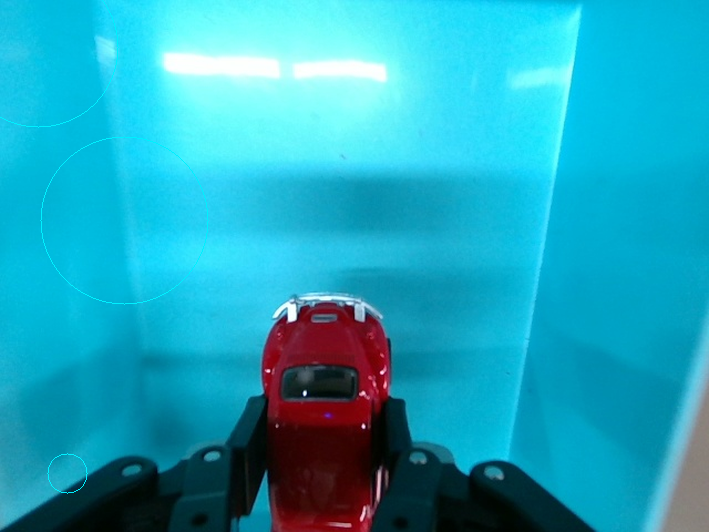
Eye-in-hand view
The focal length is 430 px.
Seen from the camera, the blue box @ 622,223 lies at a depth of 7.2 inches.
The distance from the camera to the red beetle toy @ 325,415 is 5.0 inches.
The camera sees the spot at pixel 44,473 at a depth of 6.6 inches.
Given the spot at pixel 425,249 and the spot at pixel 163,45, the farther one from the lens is the spot at pixel 425,249.
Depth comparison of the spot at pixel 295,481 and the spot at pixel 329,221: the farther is the spot at pixel 329,221.
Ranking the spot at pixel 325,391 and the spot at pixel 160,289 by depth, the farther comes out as the spot at pixel 160,289.
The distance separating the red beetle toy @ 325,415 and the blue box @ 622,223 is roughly 5.8 inches.
